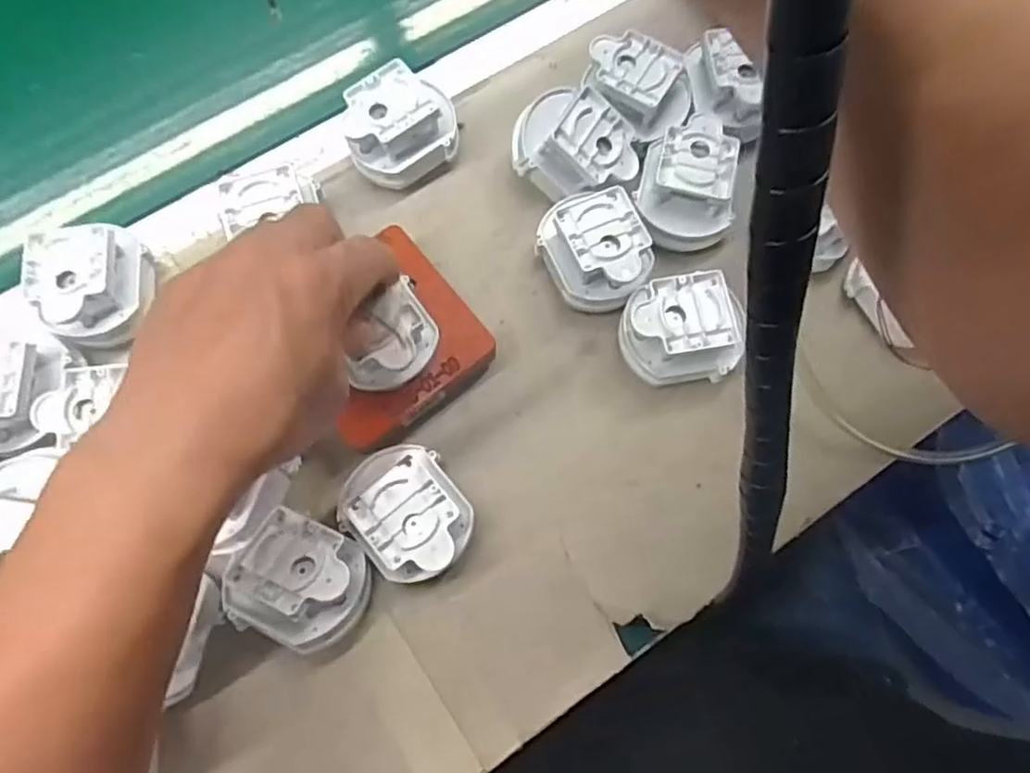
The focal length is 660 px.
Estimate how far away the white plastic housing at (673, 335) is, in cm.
38.5
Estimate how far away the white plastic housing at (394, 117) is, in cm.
42.1
